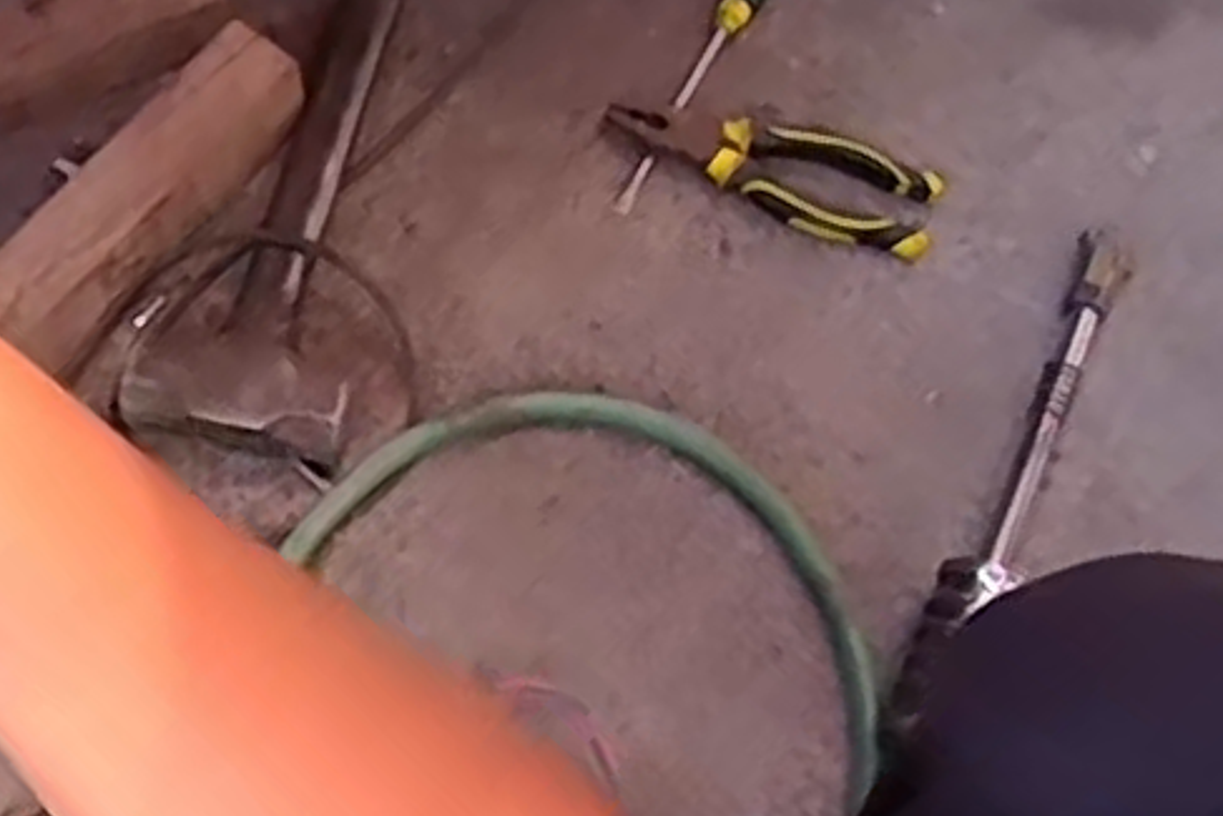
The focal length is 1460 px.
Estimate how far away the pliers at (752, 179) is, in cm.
85.2
